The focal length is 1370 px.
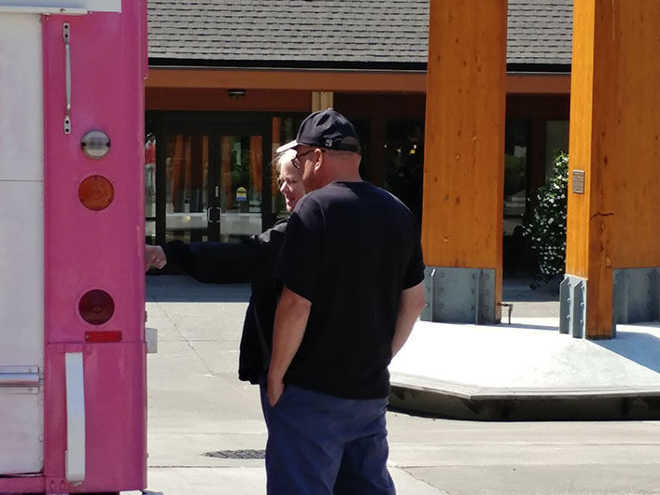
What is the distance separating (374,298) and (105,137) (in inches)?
41.4

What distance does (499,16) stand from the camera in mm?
11784

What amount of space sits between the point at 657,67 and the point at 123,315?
7.82m

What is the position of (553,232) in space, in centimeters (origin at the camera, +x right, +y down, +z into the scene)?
(307, -21, 1889)

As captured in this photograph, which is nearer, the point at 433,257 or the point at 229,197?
the point at 433,257

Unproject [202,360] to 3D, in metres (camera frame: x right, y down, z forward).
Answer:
(-1.25, 1.11, 13.34)

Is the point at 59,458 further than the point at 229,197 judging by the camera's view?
No

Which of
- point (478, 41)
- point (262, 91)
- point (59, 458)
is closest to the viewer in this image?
point (59, 458)

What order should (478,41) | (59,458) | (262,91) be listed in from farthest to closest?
(262,91)
(478,41)
(59,458)

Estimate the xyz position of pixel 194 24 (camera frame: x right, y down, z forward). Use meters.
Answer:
(-2.05, -3.36, 20.75)

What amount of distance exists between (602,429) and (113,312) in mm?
6251

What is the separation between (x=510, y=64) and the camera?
20527 mm

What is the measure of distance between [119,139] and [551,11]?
17.9m

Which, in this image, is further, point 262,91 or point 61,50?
point 262,91

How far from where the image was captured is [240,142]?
22405mm

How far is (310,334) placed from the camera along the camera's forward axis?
182 inches

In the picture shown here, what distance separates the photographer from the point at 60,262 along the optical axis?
179 inches

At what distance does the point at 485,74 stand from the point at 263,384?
7.33m

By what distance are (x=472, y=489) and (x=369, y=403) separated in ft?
10.2

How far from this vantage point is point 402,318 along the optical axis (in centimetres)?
486

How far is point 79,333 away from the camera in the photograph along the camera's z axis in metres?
4.54

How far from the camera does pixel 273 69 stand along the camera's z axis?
20020mm

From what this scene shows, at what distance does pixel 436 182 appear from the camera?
474 inches
